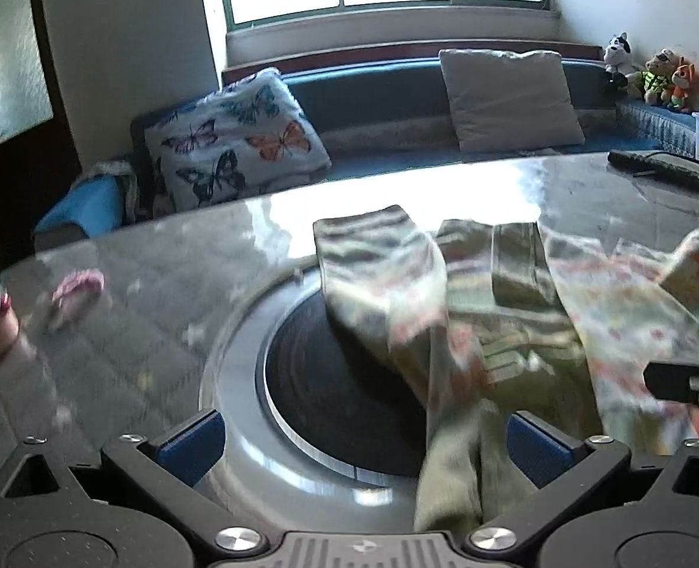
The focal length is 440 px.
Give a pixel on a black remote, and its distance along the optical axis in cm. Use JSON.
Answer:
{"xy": [659, 167], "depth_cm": 53.2}

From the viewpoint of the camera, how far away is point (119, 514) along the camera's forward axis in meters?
0.060

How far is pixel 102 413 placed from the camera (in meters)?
0.284

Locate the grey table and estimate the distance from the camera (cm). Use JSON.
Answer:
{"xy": [128, 341], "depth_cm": 35.9}

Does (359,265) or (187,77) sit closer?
(359,265)

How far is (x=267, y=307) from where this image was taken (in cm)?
37.8

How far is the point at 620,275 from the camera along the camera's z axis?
0.310 metres

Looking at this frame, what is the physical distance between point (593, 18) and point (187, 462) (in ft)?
9.559

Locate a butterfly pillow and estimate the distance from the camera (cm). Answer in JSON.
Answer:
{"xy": [234, 140], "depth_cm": 156.4}

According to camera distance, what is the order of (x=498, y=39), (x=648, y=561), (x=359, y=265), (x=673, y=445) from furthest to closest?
(x=498, y=39), (x=359, y=265), (x=673, y=445), (x=648, y=561)

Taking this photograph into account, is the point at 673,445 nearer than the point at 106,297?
Yes

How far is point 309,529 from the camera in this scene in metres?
0.199

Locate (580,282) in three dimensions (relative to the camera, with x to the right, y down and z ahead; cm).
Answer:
(18.1, -0.3, 31.0)

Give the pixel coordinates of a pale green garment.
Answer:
(488, 317)

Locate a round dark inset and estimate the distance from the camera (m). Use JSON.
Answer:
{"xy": [317, 382], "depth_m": 0.296}

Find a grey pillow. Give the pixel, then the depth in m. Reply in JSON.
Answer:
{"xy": [511, 93], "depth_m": 1.722}

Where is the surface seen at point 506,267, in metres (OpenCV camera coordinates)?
(0.138, -0.016, 0.370)

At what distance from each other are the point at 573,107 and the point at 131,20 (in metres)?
2.131

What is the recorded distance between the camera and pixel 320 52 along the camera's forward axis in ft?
6.783

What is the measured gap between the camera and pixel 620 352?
0.240 m

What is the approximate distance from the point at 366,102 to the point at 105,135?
1.259 metres

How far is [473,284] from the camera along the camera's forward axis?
0.360 m

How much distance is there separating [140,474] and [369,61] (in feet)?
7.711
